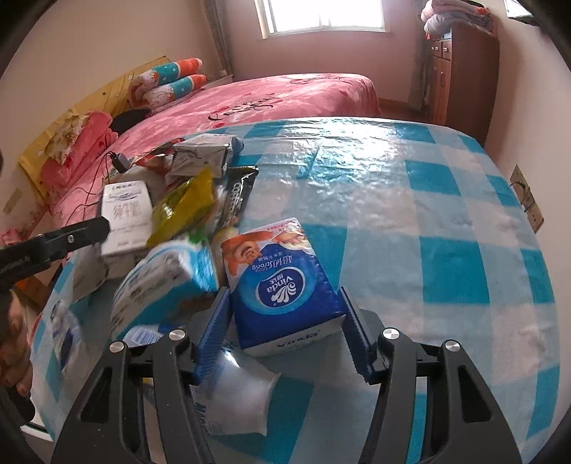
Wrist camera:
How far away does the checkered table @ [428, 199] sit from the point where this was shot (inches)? around 6.5 in
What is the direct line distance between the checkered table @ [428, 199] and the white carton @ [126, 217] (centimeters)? around 27.0 cm
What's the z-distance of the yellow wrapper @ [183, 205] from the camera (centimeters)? around 15.2 cm
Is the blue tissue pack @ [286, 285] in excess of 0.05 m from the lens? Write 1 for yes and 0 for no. 1
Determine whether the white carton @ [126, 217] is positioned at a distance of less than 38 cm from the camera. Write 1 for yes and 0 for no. 1
